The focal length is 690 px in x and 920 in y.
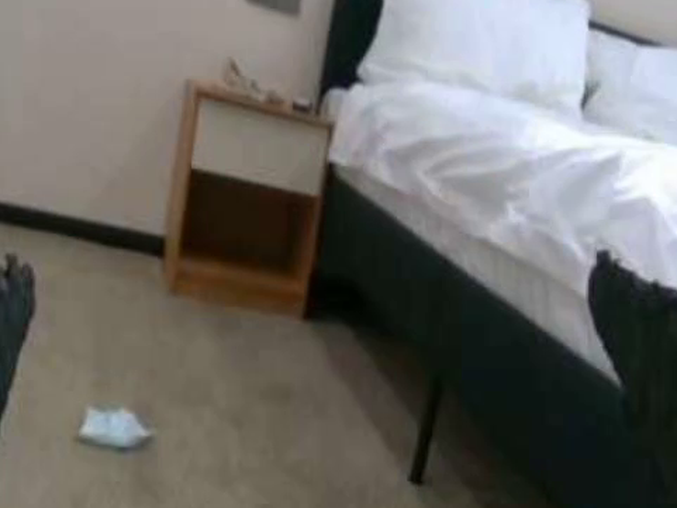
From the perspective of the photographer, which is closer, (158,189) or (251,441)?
(251,441)

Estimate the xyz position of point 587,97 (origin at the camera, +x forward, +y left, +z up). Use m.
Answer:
(2.231, -0.763, 0.362)

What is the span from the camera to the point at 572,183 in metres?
0.965

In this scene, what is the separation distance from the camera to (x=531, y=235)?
101.2 cm

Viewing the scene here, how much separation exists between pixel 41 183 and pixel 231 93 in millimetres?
660

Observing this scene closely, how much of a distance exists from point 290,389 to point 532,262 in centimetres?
70.4

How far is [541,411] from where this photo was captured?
3.423 feet

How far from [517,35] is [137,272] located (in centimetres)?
123.6

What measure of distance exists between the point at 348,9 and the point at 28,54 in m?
0.961

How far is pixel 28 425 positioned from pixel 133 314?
574 mm

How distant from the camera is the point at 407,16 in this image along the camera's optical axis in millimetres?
2044

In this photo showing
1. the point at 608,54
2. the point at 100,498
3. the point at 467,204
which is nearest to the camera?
the point at 100,498

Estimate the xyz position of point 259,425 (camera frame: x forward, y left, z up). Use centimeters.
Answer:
(135.9, 16.0, -25.8)

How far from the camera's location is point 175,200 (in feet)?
6.358

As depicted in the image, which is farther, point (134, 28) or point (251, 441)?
point (134, 28)

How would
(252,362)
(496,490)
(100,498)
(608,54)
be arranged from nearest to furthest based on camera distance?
(100,498)
(496,490)
(252,362)
(608,54)

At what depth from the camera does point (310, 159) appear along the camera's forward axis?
1.927 metres

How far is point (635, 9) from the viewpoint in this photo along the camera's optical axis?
98.91 inches

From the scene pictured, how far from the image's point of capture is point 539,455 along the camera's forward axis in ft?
3.454

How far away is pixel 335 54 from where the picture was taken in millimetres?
2148

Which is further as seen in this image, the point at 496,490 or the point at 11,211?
the point at 11,211

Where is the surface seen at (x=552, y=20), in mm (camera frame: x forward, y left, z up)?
(2189, -643, 533)

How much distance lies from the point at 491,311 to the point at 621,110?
4.286 ft
